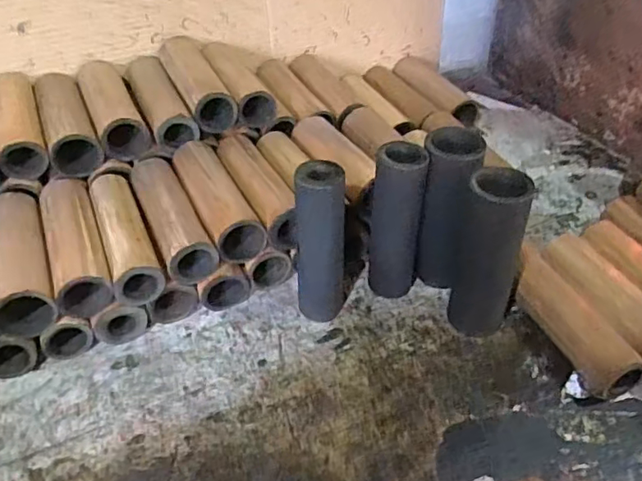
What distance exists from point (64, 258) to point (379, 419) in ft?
1.106

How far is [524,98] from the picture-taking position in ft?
3.165

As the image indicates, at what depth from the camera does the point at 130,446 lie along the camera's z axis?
49.3 cm

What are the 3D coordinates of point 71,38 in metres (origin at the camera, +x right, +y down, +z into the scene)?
(-0.324, -0.262, 0.727)

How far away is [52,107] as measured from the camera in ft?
2.197

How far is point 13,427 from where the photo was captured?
0.511m

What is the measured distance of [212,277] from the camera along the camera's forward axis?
590 millimetres

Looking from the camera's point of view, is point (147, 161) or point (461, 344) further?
point (147, 161)

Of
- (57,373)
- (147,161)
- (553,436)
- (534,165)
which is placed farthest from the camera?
(534,165)

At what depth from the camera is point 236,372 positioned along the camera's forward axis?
55.5 cm

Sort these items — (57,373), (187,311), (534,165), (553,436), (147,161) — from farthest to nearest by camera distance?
(534,165) → (147,161) → (187,311) → (57,373) → (553,436)

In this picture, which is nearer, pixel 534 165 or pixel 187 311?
pixel 187 311

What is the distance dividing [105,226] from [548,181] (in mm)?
579

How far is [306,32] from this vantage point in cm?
87.0

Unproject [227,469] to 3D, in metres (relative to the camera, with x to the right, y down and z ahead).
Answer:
(-0.079, 0.194, 0.475)

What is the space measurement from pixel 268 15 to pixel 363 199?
37.1 cm

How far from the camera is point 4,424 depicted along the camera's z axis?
51.5cm

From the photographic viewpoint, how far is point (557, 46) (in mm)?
867

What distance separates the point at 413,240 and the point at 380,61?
486 millimetres

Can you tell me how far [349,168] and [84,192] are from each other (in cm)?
30.4

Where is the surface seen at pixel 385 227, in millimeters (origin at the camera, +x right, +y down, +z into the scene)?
(66, -13, 575)

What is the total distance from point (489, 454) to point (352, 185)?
30.6 centimetres

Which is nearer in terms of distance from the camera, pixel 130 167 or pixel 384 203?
pixel 384 203
